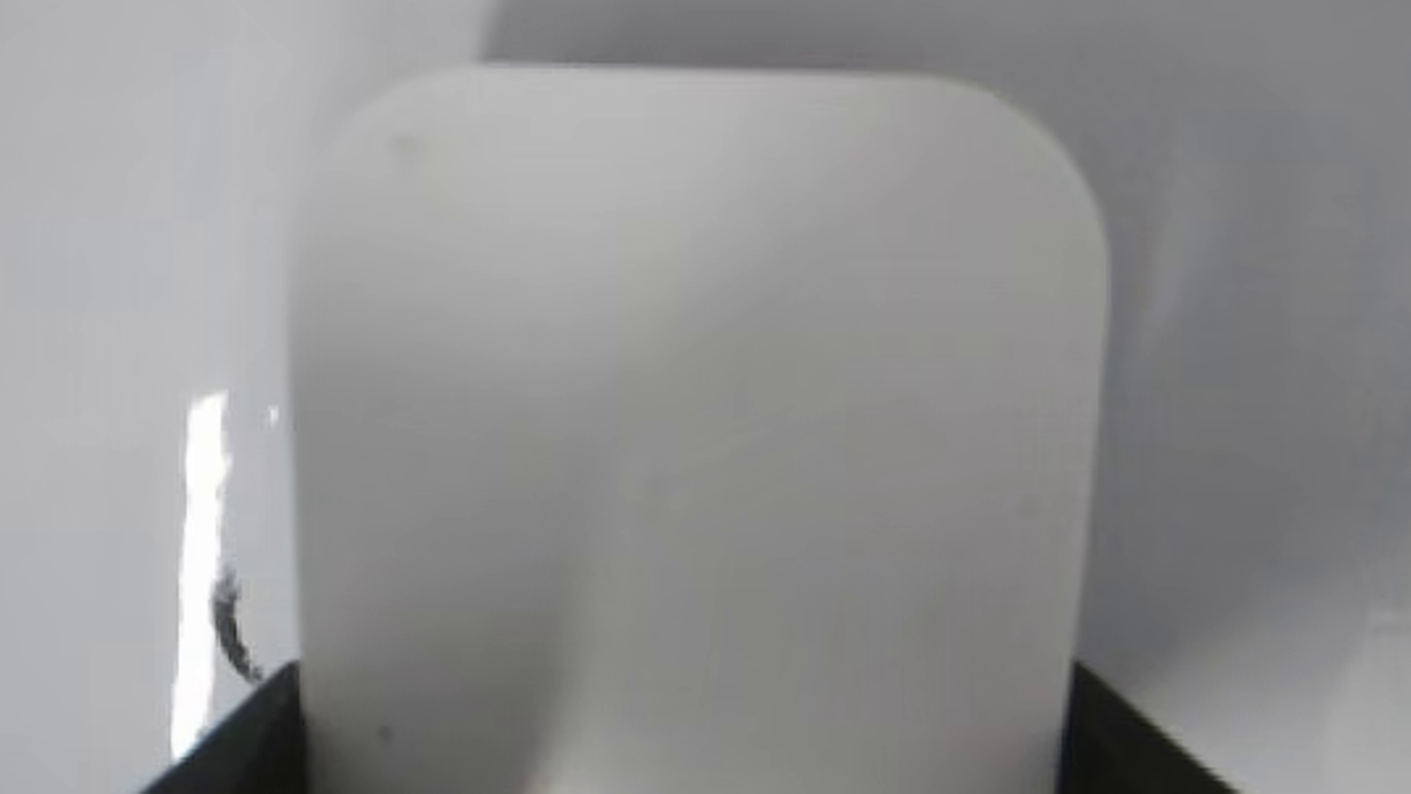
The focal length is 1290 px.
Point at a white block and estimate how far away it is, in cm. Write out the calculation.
Position in the image: (694, 595)
Edge pixels: (303, 606), (1078, 606)
Apparent span = 1078 - 303 = 775 px
Actual span ~ 6.0 cm
Distance = focal length * actual span / apparent span = 1290 * 6.0 / 775 = 10.0 cm
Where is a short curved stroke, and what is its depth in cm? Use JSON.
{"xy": [232, 632], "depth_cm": 17.3}
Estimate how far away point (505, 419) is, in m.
0.096
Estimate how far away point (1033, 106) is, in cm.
13.0
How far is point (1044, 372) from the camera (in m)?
0.095
